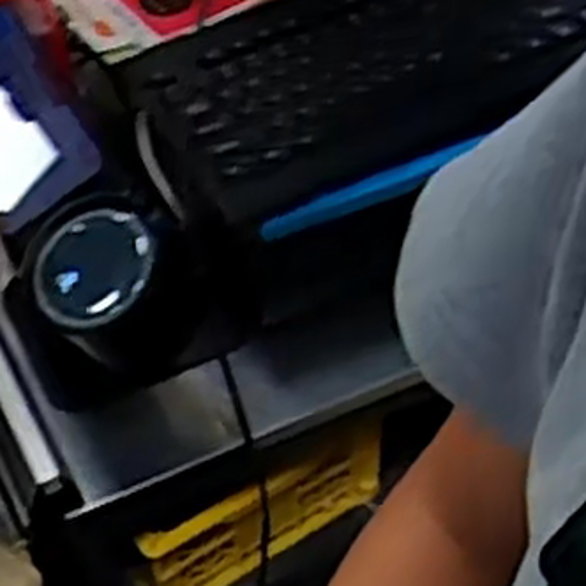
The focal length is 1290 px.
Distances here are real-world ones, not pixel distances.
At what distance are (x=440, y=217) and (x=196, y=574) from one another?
62.8 centimetres

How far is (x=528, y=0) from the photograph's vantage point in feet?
2.97

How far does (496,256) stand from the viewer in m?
0.36

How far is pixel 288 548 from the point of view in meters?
1.00

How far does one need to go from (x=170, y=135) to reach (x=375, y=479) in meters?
0.36

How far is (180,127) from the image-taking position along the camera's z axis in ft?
2.69

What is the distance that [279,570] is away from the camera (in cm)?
99.3

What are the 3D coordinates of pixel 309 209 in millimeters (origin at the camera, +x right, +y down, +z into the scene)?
(10, -51, 808)

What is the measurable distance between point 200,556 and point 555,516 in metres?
0.67

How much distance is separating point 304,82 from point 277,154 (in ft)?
0.20

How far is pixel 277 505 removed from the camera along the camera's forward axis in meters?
0.98

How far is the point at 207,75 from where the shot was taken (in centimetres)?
85.9

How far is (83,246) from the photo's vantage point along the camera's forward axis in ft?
2.47

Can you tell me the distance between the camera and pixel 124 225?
2.454ft

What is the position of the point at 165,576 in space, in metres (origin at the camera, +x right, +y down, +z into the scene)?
(-0.095, 0.210, 0.941)

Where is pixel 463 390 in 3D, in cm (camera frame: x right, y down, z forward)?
(5.3, 3.1, 40.5)

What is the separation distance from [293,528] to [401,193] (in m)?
0.31
